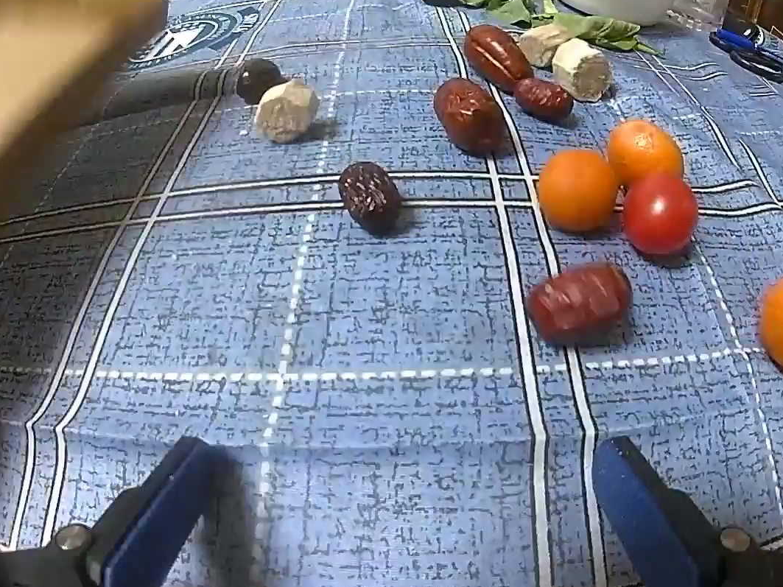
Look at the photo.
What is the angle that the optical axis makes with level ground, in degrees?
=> 54
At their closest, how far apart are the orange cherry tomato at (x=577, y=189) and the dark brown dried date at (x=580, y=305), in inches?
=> 1
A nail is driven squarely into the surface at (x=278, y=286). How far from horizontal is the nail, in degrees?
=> 90
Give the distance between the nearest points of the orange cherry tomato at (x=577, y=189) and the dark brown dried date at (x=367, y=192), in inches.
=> 2
